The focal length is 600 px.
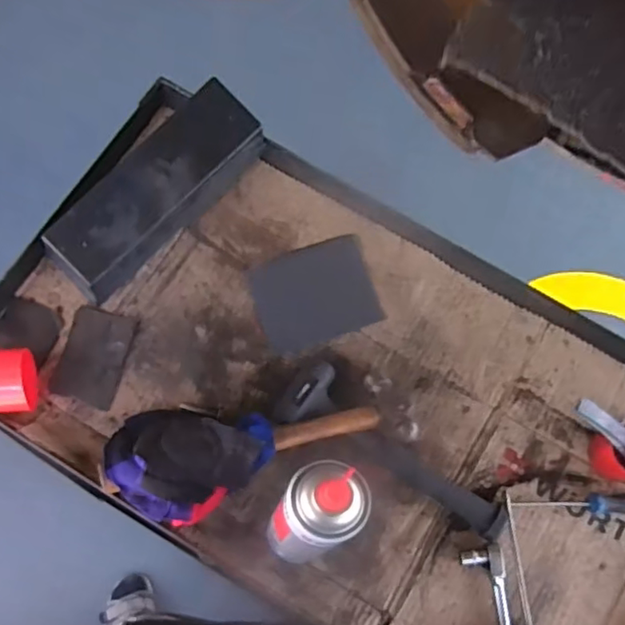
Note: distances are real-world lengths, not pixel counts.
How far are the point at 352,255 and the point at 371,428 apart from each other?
227 millimetres

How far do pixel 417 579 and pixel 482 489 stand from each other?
0.417 ft

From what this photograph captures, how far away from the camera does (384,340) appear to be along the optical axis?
0.730 meters

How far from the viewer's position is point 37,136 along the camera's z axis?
1677 mm

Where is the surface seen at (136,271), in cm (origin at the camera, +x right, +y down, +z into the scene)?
(-20.9, -4.3, 71.5)

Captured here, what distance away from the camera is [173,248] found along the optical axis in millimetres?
743

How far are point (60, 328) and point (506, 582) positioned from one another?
22.33 inches

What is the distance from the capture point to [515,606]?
608 millimetres

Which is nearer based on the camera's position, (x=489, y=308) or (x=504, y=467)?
(x=504, y=467)

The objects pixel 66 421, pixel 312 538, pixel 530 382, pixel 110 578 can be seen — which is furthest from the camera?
pixel 110 578

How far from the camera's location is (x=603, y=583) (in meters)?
0.637

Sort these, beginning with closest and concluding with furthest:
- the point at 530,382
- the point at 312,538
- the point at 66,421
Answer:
the point at 312,538, the point at 66,421, the point at 530,382

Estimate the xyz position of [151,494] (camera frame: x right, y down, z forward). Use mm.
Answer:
(-157, 177, 547)

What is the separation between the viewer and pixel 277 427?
2.063ft

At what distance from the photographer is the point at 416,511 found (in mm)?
641

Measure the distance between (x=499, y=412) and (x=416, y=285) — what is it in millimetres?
177

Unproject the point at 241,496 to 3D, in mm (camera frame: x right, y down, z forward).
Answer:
(-79, 208, 639)

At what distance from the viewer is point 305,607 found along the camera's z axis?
56.9 centimetres

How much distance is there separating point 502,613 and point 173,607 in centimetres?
112.7

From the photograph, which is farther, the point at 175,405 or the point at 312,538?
the point at 175,405

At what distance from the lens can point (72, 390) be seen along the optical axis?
637 mm

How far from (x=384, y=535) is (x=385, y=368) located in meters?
0.194

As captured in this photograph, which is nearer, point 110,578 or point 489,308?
point 489,308
